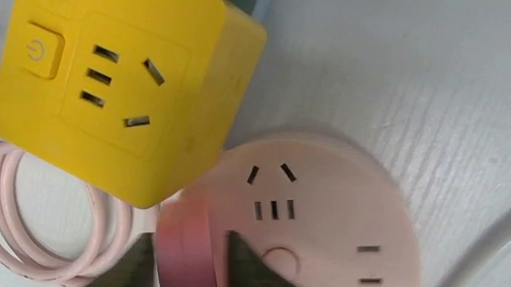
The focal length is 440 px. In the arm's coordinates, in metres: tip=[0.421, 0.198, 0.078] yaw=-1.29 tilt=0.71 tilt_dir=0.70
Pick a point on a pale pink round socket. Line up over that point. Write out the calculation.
Pale pink round socket: at (296, 190)
Where the gripper would land: (188, 238)
Gap right in the image ≈ 0.032 m
Gap up in the image ≈ 0.013 m
Image right, in the arm's axes = (cos(yaw), sin(yaw)) = (cos(-1.29), sin(-1.29)) = (0.277, -0.961)
Image up, in the arm's axes = (-sin(yaw), cos(yaw)) = (0.961, 0.277)
Move = gap right × image right + gap up × image up = 0.032 × (0.277, -0.961) + 0.013 × (0.961, 0.277) = (0.021, -0.027) m
New position = tip + move = (0.421, 0.198) + (0.021, -0.027) = (0.442, 0.171) m
Distance to move = √(0.021² + (-0.027)²) = 0.034 m
Lined up before moving (within 0.02 m)? 0.034 ≥ 0.02, so no
